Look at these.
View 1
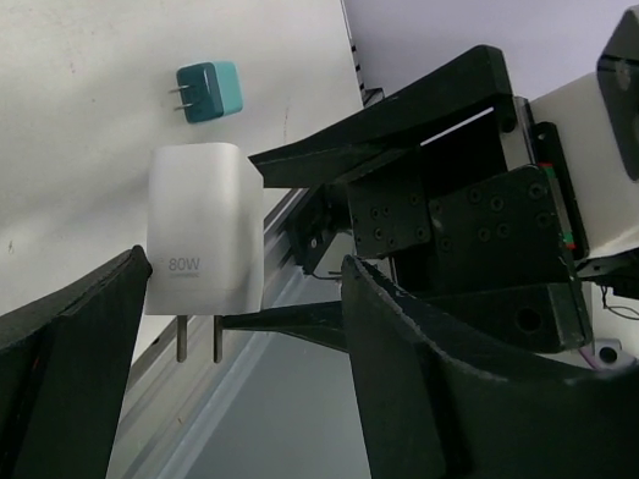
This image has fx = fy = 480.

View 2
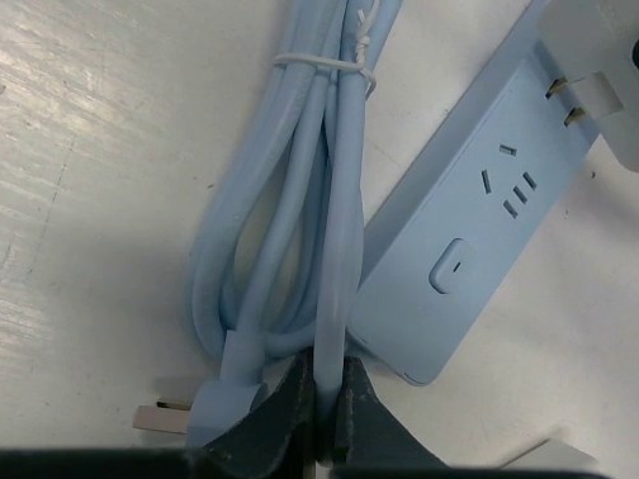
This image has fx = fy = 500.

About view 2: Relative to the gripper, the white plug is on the right.
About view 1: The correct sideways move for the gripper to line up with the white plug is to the left.
